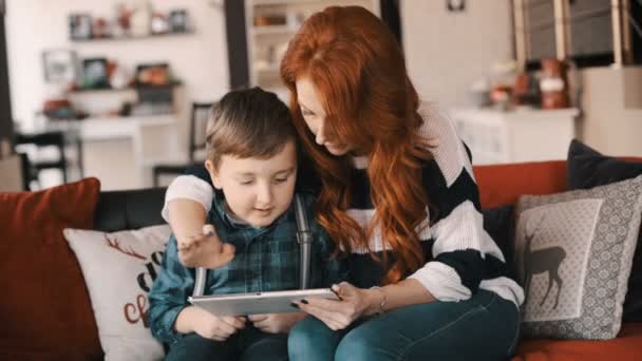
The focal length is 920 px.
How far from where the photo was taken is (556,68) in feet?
16.0

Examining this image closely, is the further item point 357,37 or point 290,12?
point 290,12

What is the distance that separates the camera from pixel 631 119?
13.7 ft

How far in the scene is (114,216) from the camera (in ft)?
7.89

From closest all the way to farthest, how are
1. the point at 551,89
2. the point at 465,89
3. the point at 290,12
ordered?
the point at 551,89 < the point at 465,89 < the point at 290,12

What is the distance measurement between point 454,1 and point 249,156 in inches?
195

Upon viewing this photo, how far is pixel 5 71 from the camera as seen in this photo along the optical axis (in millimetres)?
4566

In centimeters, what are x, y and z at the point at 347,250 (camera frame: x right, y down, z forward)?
(6, 15, 194)

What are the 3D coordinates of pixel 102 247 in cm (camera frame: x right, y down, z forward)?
(-53, 16, 225)

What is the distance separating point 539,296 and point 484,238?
253mm

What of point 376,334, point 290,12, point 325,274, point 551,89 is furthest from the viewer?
point 290,12

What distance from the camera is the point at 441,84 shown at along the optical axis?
21.2 ft

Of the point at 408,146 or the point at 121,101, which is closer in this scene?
the point at 408,146

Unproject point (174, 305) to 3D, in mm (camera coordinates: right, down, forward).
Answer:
(-307, 263, 1933)

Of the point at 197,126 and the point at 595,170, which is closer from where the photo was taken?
the point at 595,170

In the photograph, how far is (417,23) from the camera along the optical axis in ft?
21.1

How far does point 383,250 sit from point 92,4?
770 cm

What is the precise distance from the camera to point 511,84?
5.65 meters

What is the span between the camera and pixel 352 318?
160 cm

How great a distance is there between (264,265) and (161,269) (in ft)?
0.83

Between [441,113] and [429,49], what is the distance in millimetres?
4652

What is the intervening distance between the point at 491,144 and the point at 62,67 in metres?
5.11

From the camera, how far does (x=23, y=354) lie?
7.07ft
